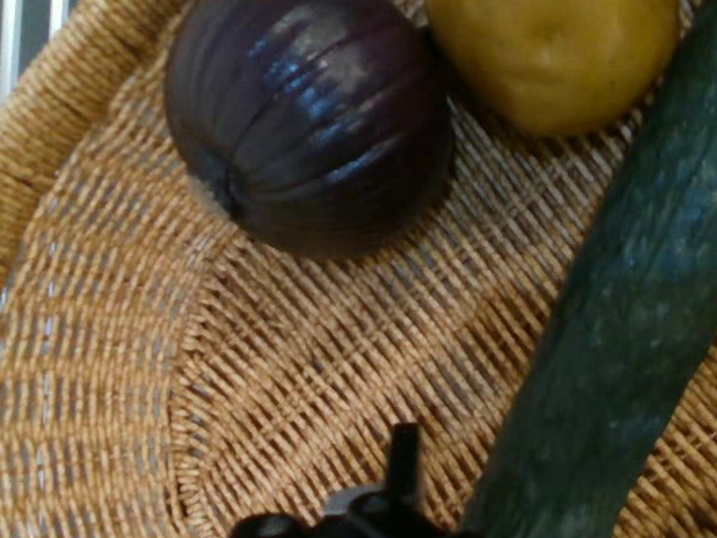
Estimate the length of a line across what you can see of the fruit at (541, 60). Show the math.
Real size ≈ 5.4 cm
Edges: (450, 60), (668, 60)
Size in pixels = 668 − 450 = 218 px
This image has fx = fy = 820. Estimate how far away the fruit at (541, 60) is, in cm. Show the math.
Depth = focal length × real size / size in pixels = 820 × 5.4 / 218 = 20.3 cm
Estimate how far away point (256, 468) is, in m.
0.282
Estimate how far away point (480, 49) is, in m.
0.202
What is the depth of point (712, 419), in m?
0.227
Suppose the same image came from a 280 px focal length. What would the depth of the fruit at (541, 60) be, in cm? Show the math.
Depth = focal length × real size / size in pixels = 280 × 5.4 / 218 = 6.9 cm
